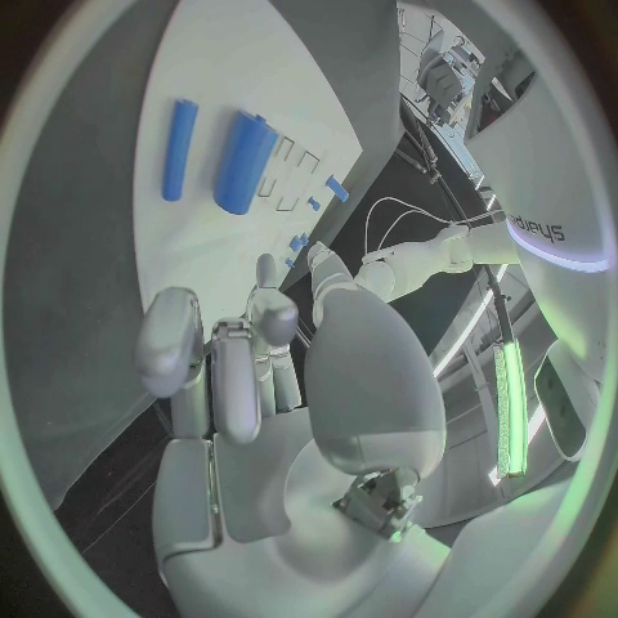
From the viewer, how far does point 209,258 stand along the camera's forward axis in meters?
0.18

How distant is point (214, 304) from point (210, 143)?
7.99 inches

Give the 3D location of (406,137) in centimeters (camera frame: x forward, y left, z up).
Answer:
(54.5, -46.2, 61.1)

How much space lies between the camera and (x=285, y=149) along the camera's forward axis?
0.14 meters

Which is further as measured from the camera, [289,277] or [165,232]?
[289,277]

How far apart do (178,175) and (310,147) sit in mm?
166

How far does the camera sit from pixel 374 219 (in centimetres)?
70.3

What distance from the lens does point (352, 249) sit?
2.574 ft

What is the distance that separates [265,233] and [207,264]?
9.9 cm

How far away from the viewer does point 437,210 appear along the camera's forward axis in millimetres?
562

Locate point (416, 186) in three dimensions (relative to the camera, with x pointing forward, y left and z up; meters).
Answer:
(0.576, -0.486, 0.418)

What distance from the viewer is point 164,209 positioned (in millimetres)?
94

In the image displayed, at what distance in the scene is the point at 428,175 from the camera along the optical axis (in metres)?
0.54

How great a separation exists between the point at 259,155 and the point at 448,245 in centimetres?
51.5

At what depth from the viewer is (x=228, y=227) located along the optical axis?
0.564ft

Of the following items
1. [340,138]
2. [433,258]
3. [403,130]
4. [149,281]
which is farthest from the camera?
[403,130]

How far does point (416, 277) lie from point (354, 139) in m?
0.29

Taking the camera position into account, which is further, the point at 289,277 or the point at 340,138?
the point at 289,277

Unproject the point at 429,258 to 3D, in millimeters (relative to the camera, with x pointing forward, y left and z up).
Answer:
(374, -330, 104)

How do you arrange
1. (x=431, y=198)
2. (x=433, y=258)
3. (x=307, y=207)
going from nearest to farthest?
1. (x=307, y=207)
2. (x=433, y=258)
3. (x=431, y=198)

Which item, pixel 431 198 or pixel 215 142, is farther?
pixel 431 198

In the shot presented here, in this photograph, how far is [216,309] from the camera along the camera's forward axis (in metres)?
0.28

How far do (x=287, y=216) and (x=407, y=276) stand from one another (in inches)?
12.02
